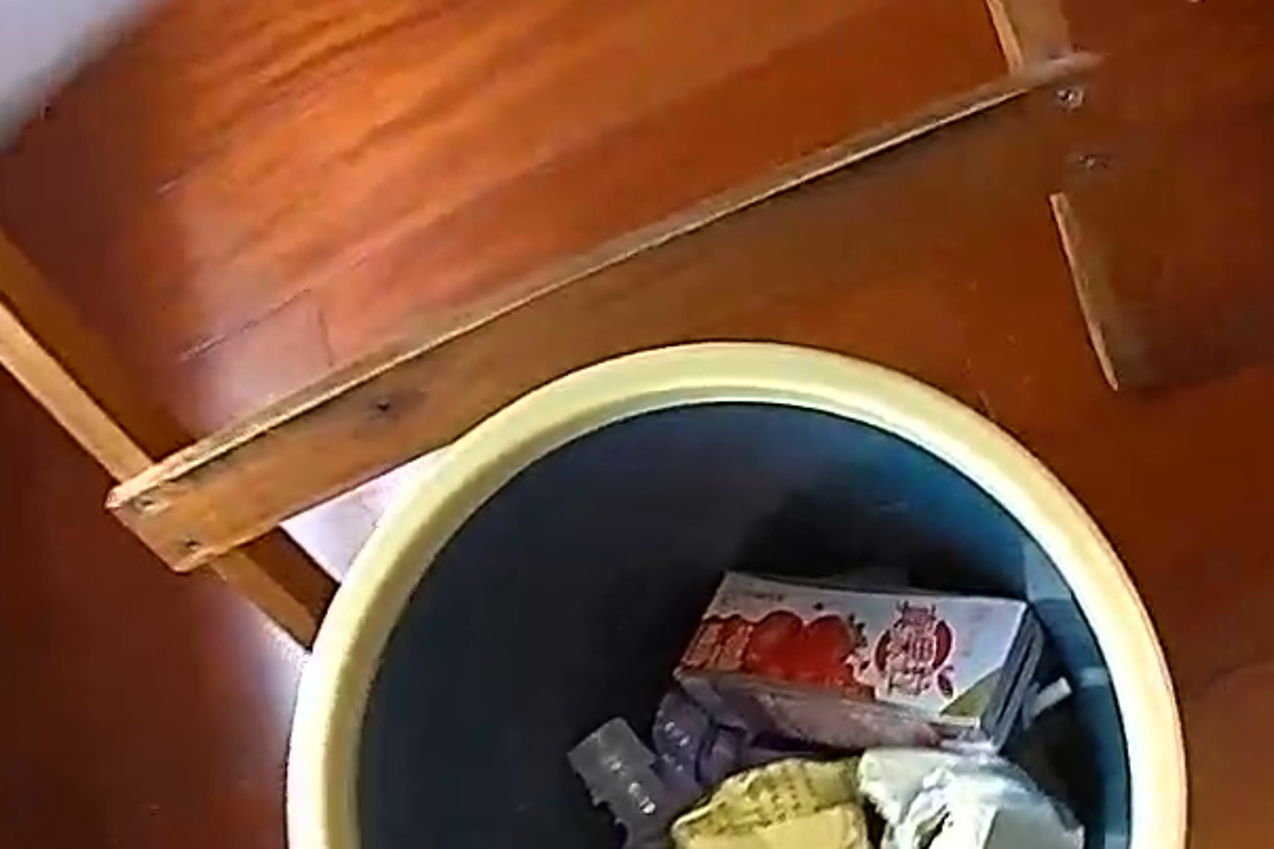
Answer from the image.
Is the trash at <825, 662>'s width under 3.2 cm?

No

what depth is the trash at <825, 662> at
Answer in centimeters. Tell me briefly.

The trash at <825, 662> appears at a camera distance of 45.9 cm.

